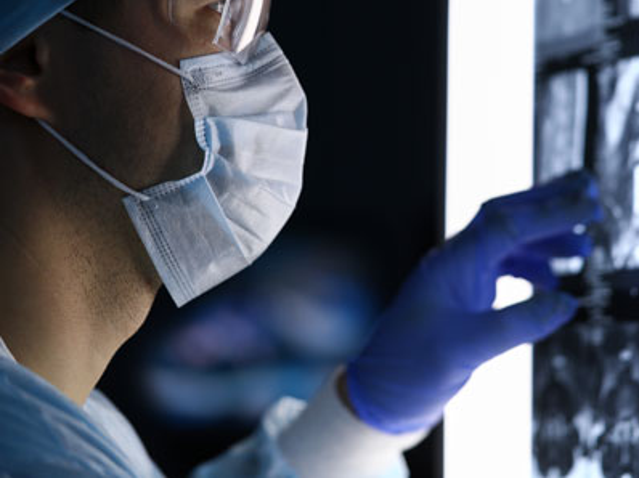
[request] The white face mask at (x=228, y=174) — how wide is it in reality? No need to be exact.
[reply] 15 centimeters.
